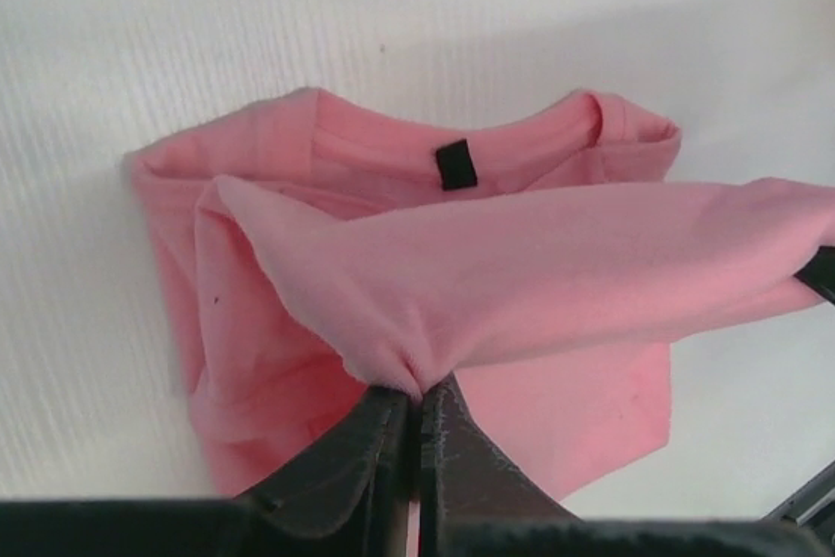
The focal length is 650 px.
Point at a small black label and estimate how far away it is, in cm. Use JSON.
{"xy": [456, 169], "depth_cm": 28.1}
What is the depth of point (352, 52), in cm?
24.5
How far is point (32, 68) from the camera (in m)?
0.191
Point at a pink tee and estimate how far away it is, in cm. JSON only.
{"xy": [354, 278], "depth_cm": 15.3}
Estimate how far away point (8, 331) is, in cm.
20.3
